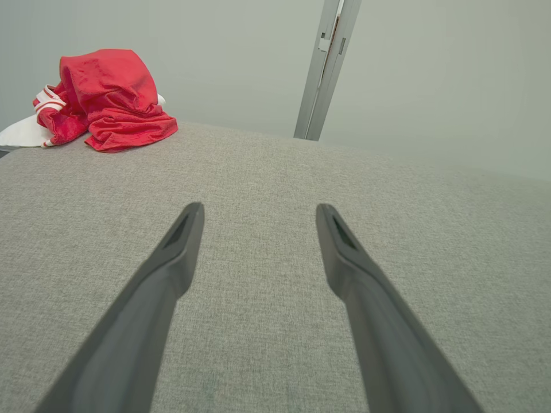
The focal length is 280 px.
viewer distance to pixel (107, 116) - 321 millimeters
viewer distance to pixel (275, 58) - 664 millimeters
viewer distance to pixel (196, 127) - 430 millimeters
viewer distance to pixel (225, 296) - 201 millimeters
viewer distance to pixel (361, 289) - 74 millimeters
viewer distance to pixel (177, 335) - 175 millimeters
